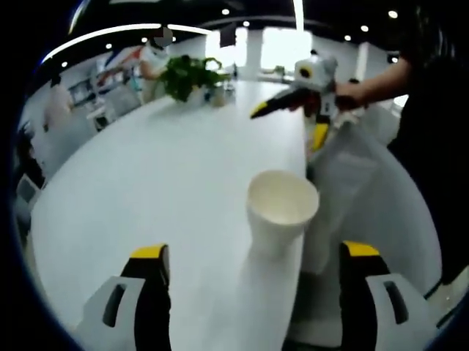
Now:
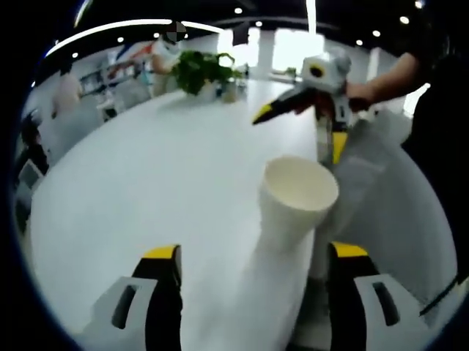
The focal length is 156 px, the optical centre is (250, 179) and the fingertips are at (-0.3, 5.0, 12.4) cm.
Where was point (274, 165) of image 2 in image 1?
[258, 181]
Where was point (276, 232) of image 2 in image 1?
[264, 243]
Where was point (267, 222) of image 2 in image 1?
[257, 234]
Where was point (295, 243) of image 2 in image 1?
[285, 248]
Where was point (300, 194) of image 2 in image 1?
[284, 208]
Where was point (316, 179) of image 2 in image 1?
[298, 192]
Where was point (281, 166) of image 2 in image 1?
[265, 182]
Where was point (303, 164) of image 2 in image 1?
[285, 179]
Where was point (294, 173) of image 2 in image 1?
[277, 187]
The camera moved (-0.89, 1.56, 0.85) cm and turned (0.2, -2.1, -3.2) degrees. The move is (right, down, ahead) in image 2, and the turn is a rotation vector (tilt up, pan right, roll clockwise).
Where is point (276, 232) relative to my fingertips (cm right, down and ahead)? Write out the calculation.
Match in image 1: (264, 243)
Lens distortion: too large to triangulate
Depth by eye ≈ 15.4 cm
Right of the camera ≈ 2.7 cm
Down from the camera ≈ 5.5 cm
Offset = (right, down, depth) - fingertips = (2.7, 5.5, 15.4) - (-0.3, 5.0, 12.4) = (3.0, 0.5, 3.0) cm
Between the fingers? no
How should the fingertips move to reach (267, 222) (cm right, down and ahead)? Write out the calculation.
Match in image 1: (257, 234)
Lens distortion: small
With the camera's turn undone = (257, 234) rotated by (-0.2, 2.1, 3.2) degrees = (260, 235)
Shift in y = 235 - 222 = 13 px
Pixels from centre = 235 - 179 = 56 px
Depth = (focal length · move down - pixels from centre · move ahead) / shift = (156 · 1.56 - 56 · 0.85) / 13 = (243.36 - 47.6) / 13 = 195.76 / 13 = 15.1 cm
Right of the camera ≈ 1.7 cm
Down from the camera ≈ 4.3 cm
Offset = (right, down, depth) - fingertips = (1.7, 4.3, 15.1) - (-0.3, 5.0, 12.4) = (2.0, -0.7, 2.7) cm
Between the fingers? no
